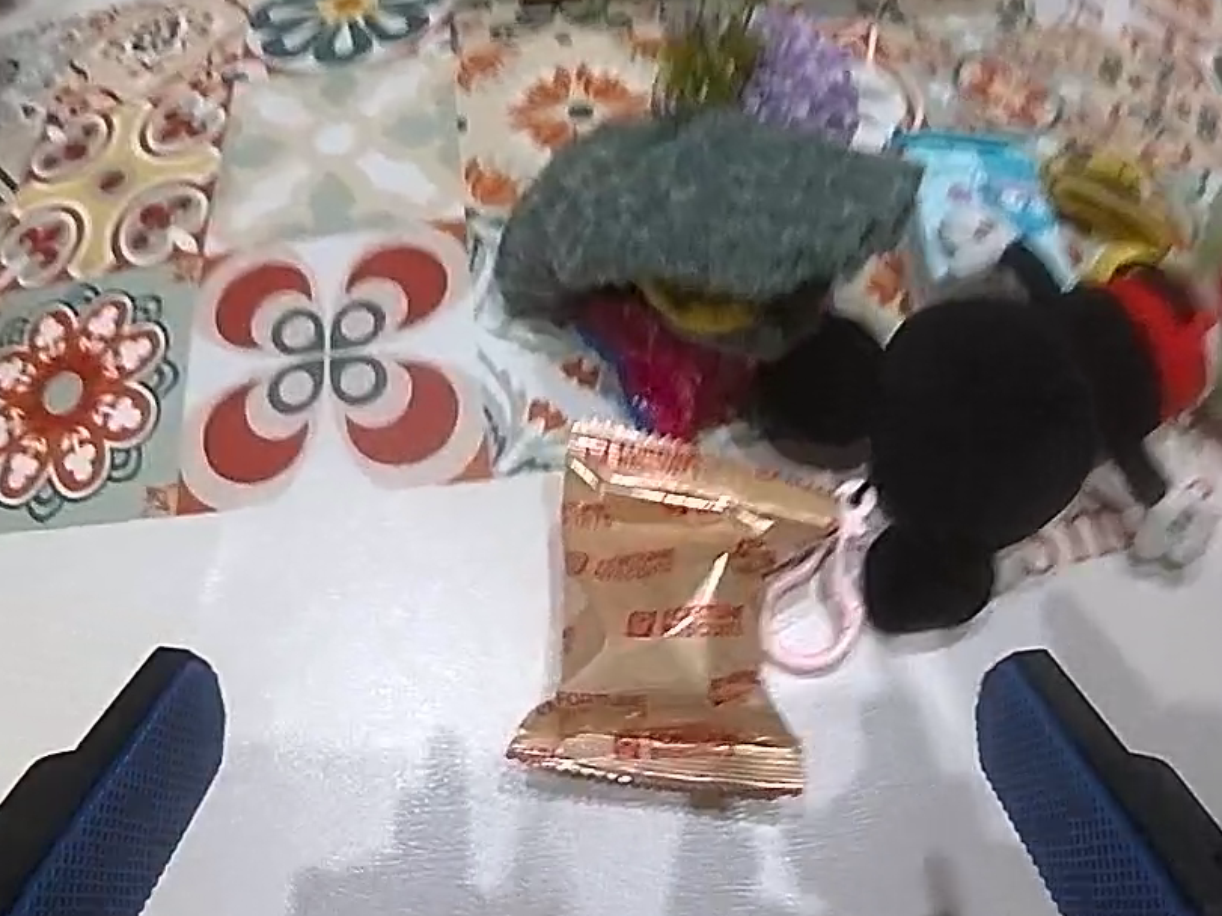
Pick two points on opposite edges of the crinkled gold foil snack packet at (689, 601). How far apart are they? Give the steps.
True size ≈ 7.8 cm
Endpoints: (651, 789), (718, 460)
Size in the image = √((718 − 651)² + (789 − 460)²) = 336 px
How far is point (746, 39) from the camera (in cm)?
27.1
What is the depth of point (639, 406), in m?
0.25
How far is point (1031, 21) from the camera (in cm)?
39.0
